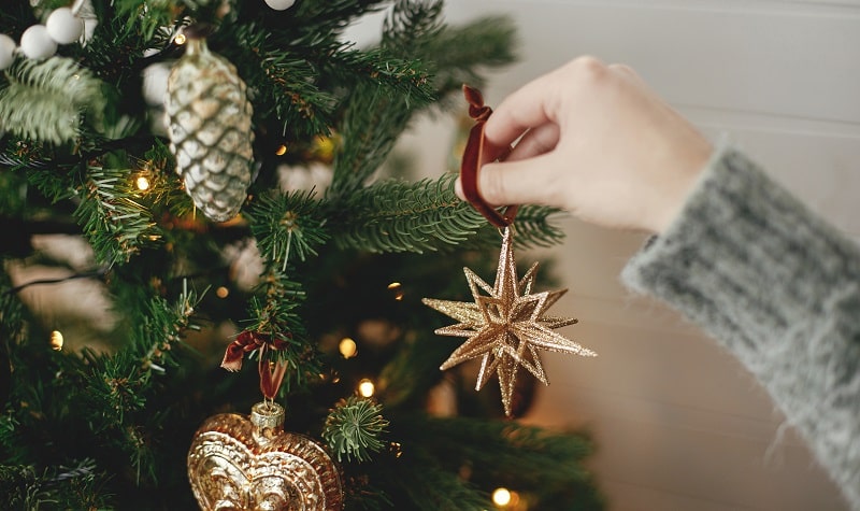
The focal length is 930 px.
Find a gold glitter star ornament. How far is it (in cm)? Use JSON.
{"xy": [505, 324], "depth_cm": 48.6}
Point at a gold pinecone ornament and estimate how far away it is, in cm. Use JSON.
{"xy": [210, 129], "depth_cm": 40.4}
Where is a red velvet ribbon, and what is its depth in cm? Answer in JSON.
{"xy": [478, 159], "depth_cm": 45.9}
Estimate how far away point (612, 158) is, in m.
0.409
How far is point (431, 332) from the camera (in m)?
0.583
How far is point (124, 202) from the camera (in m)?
0.455
